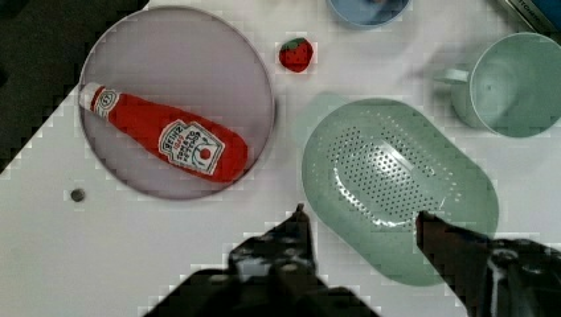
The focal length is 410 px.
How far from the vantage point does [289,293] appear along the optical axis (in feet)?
0.32

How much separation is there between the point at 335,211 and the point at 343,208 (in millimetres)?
12

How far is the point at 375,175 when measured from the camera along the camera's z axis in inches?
20.49

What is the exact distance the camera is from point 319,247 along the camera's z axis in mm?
559

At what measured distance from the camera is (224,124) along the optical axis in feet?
1.80

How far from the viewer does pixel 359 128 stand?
0.52 m

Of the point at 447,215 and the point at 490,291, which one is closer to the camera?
the point at 490,291

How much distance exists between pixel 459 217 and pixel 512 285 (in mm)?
426

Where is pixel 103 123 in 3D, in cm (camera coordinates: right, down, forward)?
(-23.6, -4.0, 52.8)

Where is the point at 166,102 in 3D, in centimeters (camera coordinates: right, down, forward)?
(-16.2, -7.0, 54.9)

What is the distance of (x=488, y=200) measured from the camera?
49.9 cm

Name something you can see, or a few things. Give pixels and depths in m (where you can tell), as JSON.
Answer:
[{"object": "small strawberry", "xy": [294, 54]}, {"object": "red ketchup bottle", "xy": [166, 135], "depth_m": 0.485}]

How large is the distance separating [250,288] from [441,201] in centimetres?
45.6

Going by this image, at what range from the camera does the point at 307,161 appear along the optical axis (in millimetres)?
509

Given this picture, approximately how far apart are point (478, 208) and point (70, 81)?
1189mm

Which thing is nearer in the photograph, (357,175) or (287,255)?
(287,255)

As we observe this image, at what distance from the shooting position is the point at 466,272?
0.465 ft
